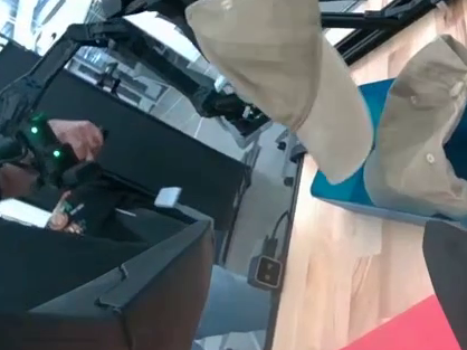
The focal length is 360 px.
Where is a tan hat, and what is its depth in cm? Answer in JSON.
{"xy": [413, 183], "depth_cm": 32.5}
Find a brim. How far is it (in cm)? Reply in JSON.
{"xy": [333, 132], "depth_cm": 33.3}
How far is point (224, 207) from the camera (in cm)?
275.1
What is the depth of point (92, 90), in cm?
236.6
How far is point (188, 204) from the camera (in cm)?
253.2
